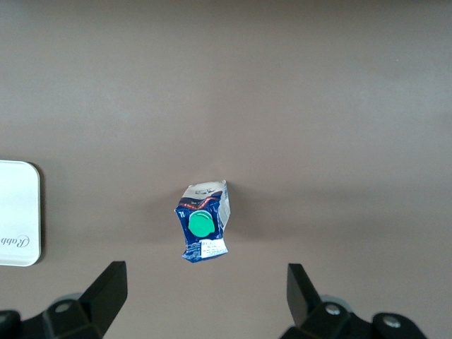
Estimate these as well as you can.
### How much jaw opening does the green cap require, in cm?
Something like 3.3 centimetres.

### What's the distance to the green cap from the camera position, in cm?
Somewhere near 35.2 centimetres.

